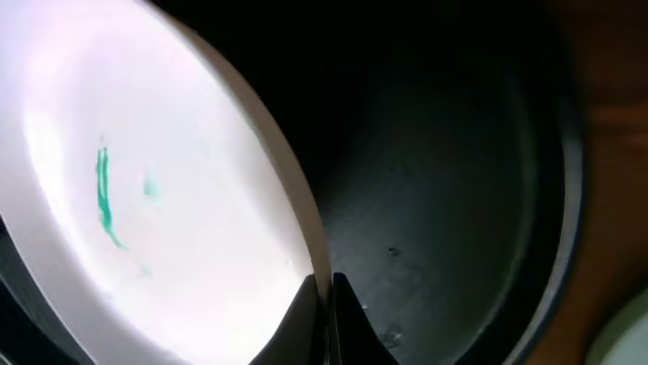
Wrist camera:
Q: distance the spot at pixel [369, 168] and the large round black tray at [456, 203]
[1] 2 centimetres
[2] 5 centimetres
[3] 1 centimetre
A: 2
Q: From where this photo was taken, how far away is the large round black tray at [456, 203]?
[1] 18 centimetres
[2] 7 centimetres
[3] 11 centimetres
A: 1
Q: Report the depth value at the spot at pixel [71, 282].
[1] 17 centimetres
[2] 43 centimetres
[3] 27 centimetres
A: 1
